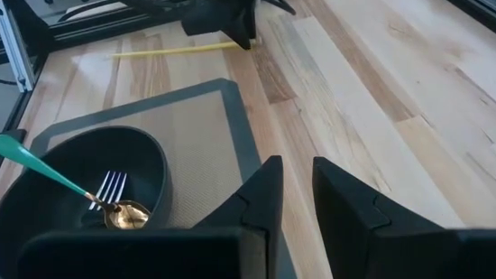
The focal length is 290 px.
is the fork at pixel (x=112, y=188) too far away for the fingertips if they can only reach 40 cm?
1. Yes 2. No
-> 2
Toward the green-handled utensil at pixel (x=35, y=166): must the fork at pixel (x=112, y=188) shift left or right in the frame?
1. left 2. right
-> 1
